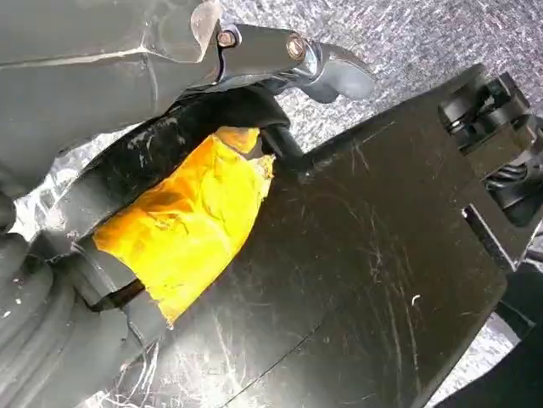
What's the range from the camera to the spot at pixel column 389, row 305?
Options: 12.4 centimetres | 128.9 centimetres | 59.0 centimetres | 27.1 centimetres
12.4 centimetres

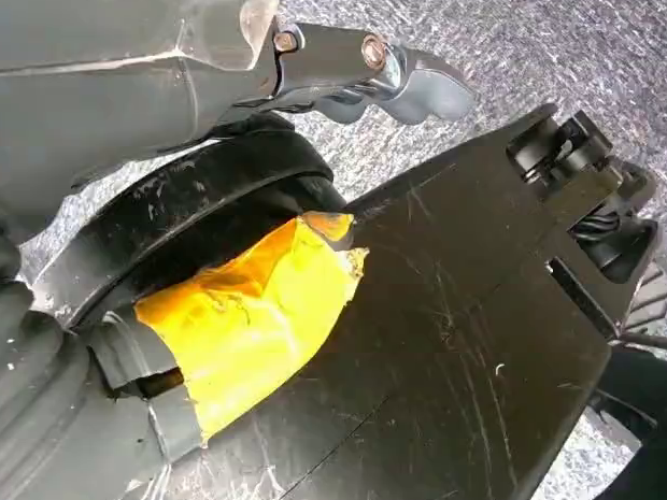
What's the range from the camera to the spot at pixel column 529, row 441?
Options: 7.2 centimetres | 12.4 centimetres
12.4 centimetres

